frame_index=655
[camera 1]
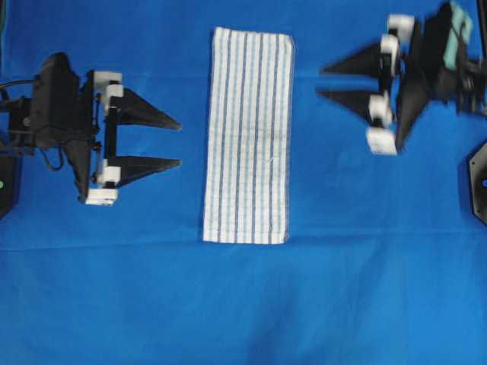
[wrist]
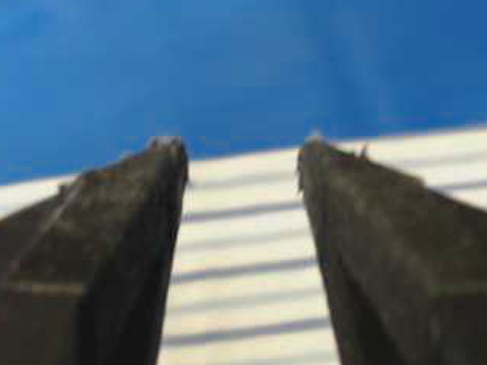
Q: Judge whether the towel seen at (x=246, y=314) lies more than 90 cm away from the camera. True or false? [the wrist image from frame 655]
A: false
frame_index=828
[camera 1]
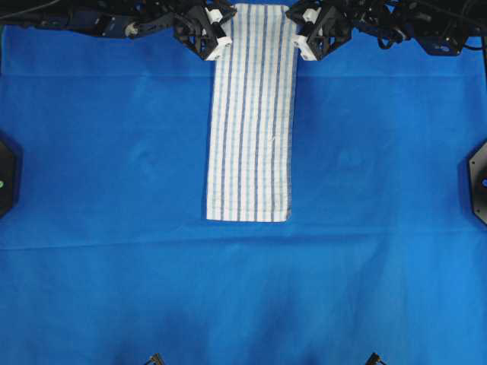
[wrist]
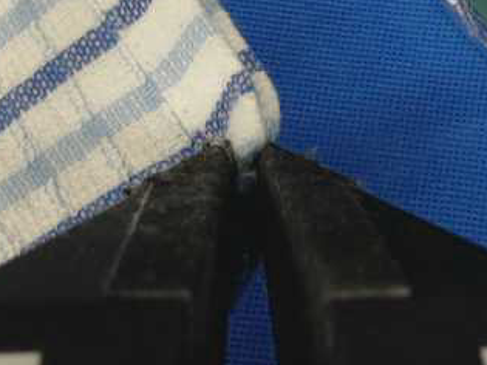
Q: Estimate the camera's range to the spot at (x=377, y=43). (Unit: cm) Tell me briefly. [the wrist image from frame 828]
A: Depth: 20.2 cm.
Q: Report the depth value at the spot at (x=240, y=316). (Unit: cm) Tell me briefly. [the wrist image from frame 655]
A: Close to 38.4 cm.
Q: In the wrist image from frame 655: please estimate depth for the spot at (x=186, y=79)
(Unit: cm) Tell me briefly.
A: 44.9 cm from the camera.
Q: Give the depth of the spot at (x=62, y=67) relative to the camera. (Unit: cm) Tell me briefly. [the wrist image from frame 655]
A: Its depth is about 44.8 cm.
